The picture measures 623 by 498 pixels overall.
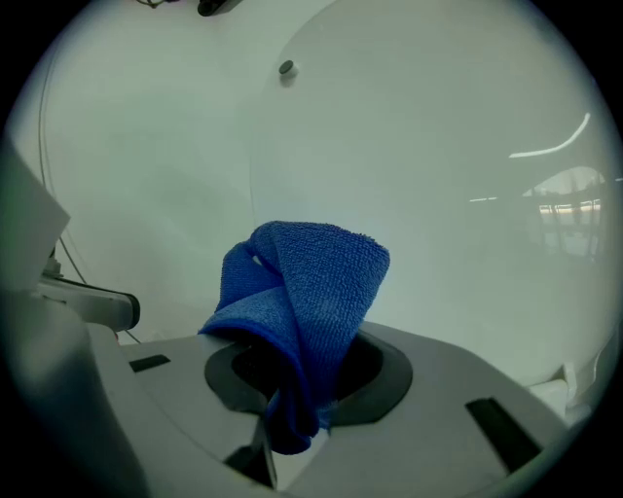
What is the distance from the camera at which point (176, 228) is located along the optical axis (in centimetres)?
34.9

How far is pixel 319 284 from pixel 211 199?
536 millimetres

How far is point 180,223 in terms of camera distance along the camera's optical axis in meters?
0.36

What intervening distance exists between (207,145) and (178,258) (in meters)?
0.41

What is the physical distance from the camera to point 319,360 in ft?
0.22

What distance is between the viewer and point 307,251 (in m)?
0.09

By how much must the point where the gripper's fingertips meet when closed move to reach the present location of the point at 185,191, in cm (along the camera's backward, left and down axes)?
(-25.9, 39.5, -22.7)

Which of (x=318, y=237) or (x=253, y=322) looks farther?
(x=318, y=237)

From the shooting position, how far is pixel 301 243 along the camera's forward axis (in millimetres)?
89

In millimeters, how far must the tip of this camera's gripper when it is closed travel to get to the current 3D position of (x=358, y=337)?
49

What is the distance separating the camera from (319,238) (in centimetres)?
8.5

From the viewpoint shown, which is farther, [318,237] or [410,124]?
[410,124]

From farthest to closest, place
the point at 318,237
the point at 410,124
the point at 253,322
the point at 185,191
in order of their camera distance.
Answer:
the point at 185,191 > the point at 410,124 > the point at 318,237 > the point at 253,322

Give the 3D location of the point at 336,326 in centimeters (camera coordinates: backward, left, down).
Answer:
(-6.8, -1.2, 4.0)

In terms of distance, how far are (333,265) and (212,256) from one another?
0.50m

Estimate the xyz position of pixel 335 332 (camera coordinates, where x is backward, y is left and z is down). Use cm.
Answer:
(-6.8, -1.2, 4.4)

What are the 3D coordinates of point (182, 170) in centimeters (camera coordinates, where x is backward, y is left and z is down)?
(-35.1, 41.7, -24.2)

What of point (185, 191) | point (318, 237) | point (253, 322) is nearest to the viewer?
point (253, 322)

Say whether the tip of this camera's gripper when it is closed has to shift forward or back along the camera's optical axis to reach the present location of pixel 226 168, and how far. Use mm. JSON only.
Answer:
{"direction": "forward", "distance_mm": 367}

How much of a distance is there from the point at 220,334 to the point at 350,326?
69mm

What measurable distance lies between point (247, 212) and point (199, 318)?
0.42m

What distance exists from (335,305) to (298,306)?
2.0 centimetres

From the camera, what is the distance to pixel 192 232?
1.277 ft

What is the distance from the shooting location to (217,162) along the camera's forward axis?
0.44 metres

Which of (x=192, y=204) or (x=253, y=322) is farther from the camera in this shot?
(x=192, y=204)

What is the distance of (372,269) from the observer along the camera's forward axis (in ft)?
0.26

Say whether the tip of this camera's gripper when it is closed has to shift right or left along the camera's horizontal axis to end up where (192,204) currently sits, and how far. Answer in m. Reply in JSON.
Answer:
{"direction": "left", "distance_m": 0.378}
